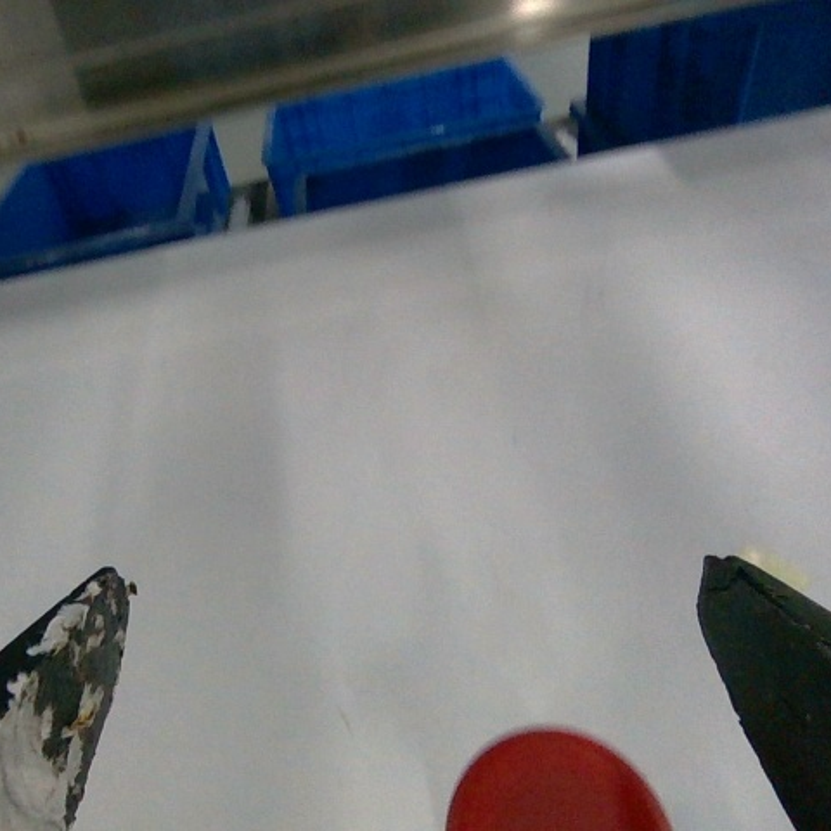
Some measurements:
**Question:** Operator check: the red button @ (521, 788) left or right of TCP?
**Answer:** right

